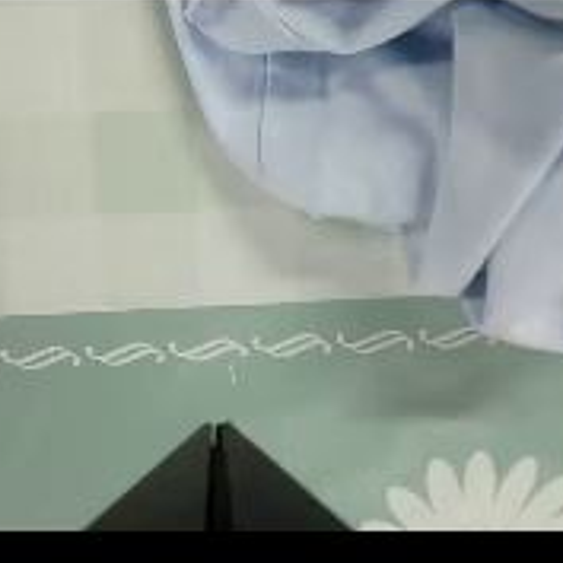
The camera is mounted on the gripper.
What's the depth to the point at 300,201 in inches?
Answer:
About 12.1 inches.
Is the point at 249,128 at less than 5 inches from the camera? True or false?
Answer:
false
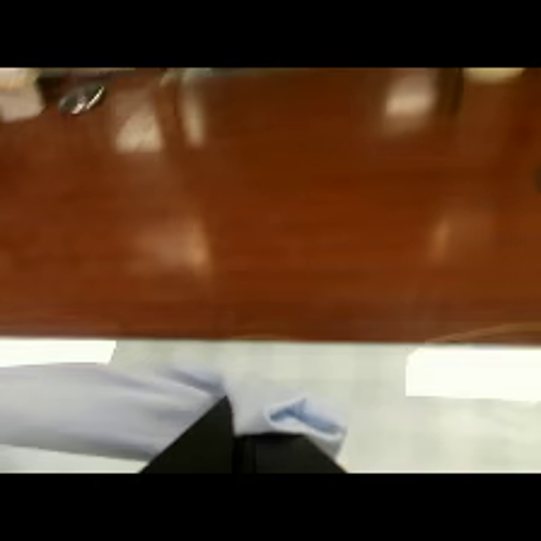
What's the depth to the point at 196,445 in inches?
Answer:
About 5.8 inches.
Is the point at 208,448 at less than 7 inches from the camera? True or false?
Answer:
true
